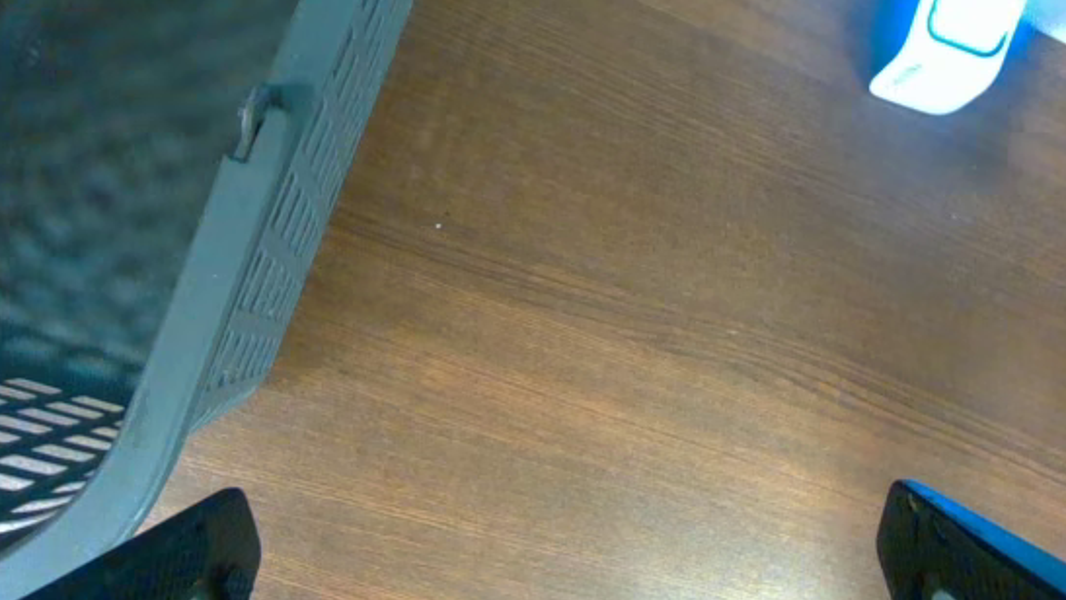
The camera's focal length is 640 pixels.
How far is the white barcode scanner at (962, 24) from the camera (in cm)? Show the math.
True size ~ 10.7 cm
Endpoints: (888, 0), (1011, 41)
Apparent size = sqrt((1011 - 888)**2 + (41 - 0)**2) = 130 px
Distance = focal length * true size / apparent size = 640 * 10.7 / 130 = 52.7 cm
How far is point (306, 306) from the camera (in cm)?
45.1
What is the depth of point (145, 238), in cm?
42.8
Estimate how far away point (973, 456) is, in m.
0.548
